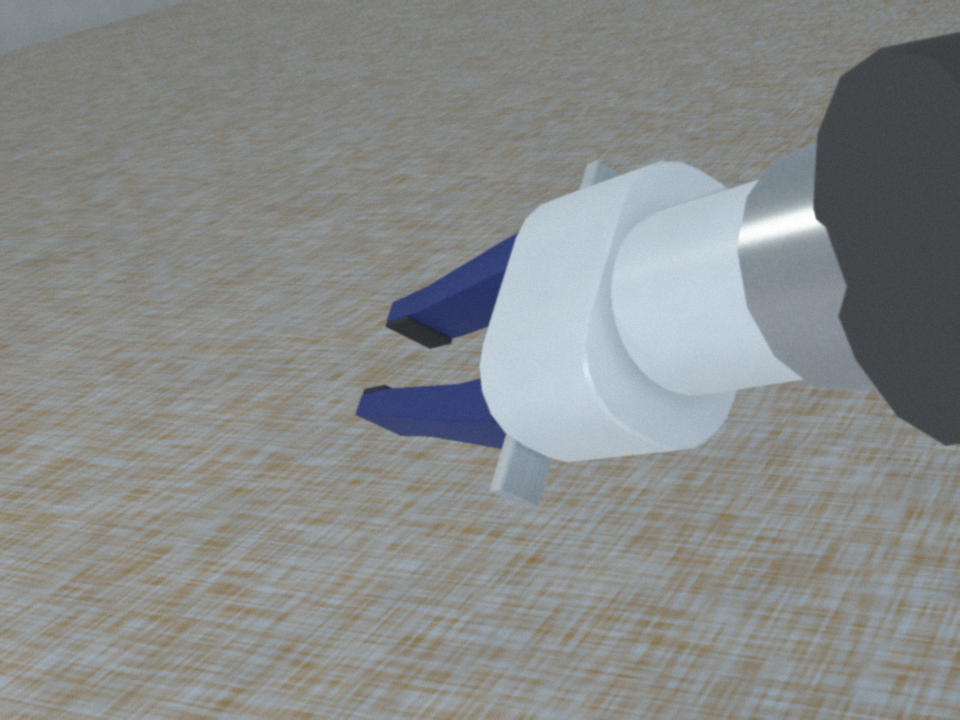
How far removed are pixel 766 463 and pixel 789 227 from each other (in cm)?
81.1

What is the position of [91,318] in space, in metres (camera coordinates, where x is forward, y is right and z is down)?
(1.707, -0.436, -0.047)

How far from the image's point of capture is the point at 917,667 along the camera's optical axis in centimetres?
84.2

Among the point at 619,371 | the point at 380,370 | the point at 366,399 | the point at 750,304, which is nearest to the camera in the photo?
the point at 750,304

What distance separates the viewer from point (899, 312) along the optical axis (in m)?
0.290

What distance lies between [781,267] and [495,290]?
16.1cm

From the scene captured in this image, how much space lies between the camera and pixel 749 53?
2671 millimetres

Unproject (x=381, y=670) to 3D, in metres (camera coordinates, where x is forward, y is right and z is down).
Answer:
(0.918, -0.060, 0.188)

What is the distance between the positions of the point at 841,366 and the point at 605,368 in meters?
0.070

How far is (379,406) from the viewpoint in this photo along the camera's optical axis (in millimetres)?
495

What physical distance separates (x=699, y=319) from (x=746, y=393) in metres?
0.903

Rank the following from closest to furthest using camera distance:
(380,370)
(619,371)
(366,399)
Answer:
(619,371) < (366,399) < (380,370)

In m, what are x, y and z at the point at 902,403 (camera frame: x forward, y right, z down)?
(0.297, 0.083, 0.009)

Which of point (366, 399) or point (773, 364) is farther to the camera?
point (366, 399)

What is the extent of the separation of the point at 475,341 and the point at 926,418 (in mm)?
1167

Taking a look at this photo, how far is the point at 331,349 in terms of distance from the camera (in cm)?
149.0

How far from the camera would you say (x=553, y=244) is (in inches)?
16.05

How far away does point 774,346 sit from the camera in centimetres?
33.4

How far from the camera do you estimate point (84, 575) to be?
1097 millimetres

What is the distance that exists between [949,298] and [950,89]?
38 mm

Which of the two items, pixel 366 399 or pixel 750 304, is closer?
pixel 750 304

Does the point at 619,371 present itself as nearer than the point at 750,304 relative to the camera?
No

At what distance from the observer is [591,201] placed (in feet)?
1.318
